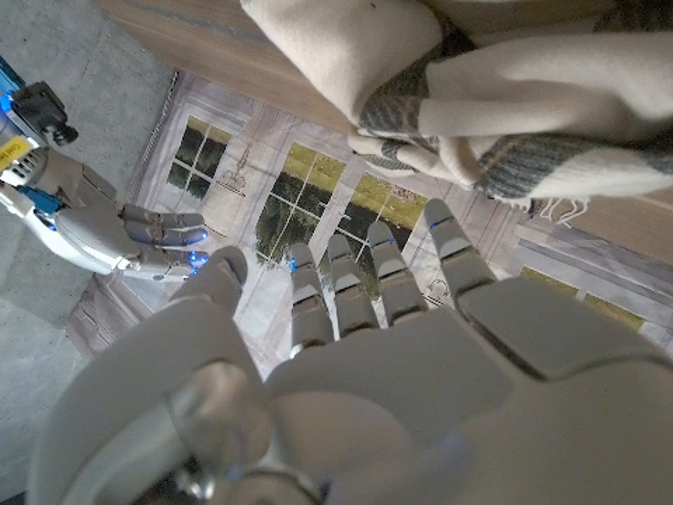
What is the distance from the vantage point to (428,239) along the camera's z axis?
0.60 m

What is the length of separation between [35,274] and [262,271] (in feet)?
2.31

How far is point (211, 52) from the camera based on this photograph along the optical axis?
0.63 m

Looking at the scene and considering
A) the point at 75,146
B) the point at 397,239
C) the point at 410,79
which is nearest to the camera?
the point at 410,79

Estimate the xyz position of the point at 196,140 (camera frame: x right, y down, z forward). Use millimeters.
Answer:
(-396, -289, 864)

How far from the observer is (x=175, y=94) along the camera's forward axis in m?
0.90

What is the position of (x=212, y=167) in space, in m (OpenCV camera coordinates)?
(-0.339, -0.211, 0.831)

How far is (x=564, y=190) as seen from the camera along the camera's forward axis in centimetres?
17.5

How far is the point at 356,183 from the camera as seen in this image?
0.69m

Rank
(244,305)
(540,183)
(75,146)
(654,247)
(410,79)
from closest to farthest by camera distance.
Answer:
(540,183) < (410,79) < (654,247) < (244,305) < (75,146)

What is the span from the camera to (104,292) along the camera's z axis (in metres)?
0.92

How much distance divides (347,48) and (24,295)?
44.59 inches

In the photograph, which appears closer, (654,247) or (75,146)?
(654,247)

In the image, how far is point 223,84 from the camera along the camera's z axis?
811 mm

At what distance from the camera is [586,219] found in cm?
47.8

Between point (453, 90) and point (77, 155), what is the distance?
3.342ft

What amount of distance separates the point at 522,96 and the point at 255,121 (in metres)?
0.73

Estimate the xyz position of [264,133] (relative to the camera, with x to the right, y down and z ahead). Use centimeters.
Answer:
(-18.6, -27.6, 78.9)

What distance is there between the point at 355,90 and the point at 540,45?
0.10 m

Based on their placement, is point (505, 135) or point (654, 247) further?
point (654, 247)

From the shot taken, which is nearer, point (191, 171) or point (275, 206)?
point (275, 206)

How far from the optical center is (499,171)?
0.20 meters

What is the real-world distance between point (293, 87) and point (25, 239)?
32.84 inches
